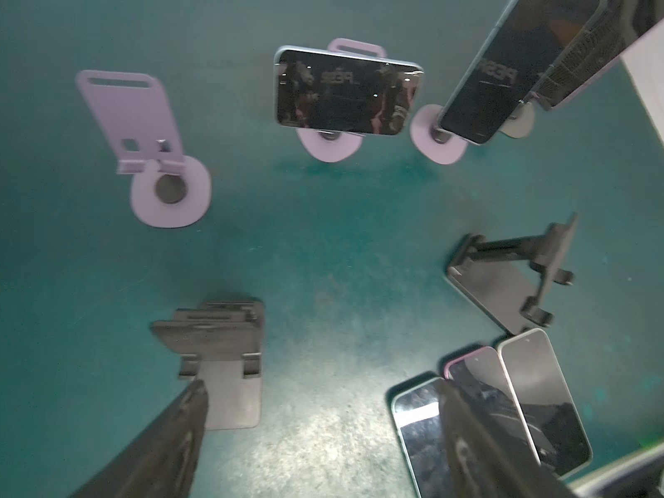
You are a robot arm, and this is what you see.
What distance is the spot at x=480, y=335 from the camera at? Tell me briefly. Approximately 35.6 centimetres.
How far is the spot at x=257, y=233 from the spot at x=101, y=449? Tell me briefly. Looks like 23.9 centimetres.
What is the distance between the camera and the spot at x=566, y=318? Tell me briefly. Maybe 38.4 centimetres.
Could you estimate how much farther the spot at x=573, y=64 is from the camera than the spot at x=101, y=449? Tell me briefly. 9.0 centimetres, approximately.
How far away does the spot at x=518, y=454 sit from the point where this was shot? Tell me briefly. Approximately 6.8 centimetres.
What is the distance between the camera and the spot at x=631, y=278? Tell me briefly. The depth is 41.7 centimetres.
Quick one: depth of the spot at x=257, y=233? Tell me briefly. 32.3 centimetres from the camera.
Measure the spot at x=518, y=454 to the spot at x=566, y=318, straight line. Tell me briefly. Looks like 41.4 centimetres.
